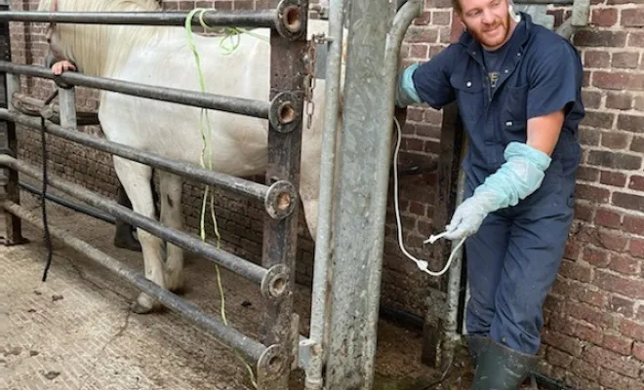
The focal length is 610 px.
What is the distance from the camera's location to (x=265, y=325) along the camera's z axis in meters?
2.27

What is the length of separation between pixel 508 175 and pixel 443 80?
0.56 m

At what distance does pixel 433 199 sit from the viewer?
3158 millimetres

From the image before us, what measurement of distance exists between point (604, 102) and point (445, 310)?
1.10 m

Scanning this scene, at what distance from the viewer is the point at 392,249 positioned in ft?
11.3

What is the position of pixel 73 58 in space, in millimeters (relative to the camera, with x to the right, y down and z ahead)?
(-1431, -790, 3535)

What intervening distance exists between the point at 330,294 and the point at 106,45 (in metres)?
1.99

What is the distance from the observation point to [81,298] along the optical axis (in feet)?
11.6

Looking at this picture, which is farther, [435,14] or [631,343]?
[435,14]

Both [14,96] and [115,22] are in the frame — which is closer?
[115,22]

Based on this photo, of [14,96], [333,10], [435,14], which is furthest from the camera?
[14,96]

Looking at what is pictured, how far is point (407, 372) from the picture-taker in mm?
2922

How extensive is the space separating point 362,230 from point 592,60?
116cm

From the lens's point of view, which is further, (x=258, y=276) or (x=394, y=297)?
(x=394, y=297)

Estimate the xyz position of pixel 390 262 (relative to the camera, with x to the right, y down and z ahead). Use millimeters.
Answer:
(387, 382, 3455)

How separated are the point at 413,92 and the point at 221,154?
1025mm

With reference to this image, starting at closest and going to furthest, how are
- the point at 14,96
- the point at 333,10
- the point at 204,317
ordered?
the point at 333,10
the point at 204,317
the point at 14,96

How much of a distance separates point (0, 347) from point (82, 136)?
109cm

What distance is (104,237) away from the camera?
4.82 m

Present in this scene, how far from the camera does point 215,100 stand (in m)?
2.22

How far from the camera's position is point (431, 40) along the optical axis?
3039mm

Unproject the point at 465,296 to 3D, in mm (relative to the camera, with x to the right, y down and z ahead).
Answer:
(640, 454, 2730)

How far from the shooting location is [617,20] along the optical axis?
2.37 m
